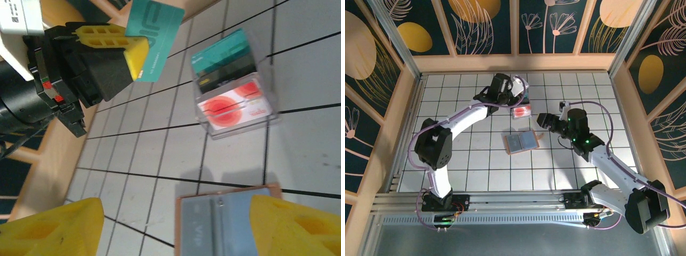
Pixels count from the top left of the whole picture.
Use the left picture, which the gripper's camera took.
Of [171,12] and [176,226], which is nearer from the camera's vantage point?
[171,12]

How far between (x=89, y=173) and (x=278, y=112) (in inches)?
20.67

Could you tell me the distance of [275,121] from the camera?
276mm

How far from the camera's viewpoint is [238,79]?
0.274m

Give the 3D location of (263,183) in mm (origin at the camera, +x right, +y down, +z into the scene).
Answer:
(115, 66, 258)

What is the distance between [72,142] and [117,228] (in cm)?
44.9

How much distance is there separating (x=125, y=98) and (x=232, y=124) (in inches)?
15.45

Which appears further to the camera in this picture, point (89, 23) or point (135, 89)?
point (135, 89)

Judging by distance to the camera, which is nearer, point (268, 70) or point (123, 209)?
point (268, 70)

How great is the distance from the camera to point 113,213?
452 millimetres

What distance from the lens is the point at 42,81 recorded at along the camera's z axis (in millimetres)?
147

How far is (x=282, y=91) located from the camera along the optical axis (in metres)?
0.285

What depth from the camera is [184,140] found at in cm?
38.3

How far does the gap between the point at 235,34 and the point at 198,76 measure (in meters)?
0.082

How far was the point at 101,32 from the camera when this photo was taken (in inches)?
7.61

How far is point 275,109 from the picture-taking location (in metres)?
0.275

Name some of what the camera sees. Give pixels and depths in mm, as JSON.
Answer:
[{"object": "teal card", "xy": [157, 37], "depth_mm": 206}]

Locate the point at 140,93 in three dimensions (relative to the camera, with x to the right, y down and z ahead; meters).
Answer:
(-0.079, -0.098, 0.566)
